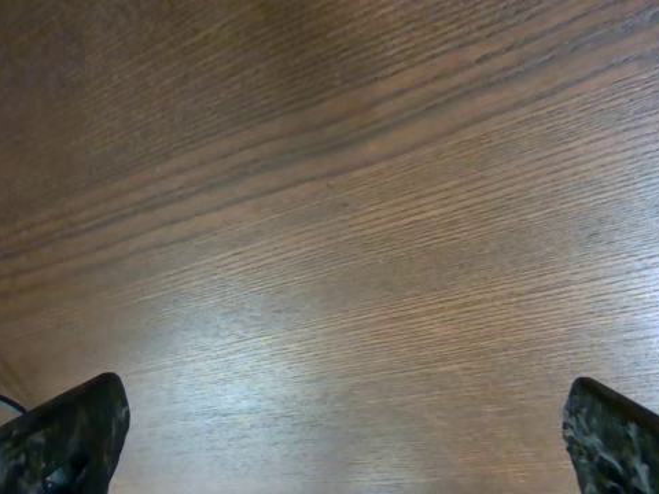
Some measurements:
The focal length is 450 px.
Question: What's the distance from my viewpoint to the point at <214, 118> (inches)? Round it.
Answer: The point at <214, 118> appears at a camera distance of 7 inches.

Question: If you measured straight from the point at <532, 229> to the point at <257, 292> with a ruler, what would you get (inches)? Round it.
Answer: The segment joining the point at <532, 229> and the point at <257, 292> has a length of 5 inches.

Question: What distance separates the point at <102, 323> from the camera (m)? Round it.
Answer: The camera sees the point at <102, 323> at a depth of 0.26 meters.

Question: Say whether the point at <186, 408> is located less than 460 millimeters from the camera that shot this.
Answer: Yes

